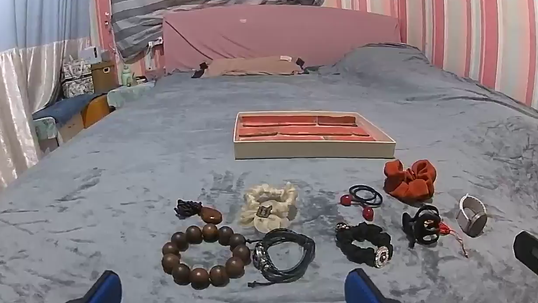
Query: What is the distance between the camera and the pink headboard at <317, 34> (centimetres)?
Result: 178.9
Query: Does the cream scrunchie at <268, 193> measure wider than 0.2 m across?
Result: No.
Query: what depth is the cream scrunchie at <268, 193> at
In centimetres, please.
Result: 36.9
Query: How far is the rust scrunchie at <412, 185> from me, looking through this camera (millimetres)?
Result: 340
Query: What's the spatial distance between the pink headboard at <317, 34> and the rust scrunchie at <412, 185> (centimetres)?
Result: 193.1
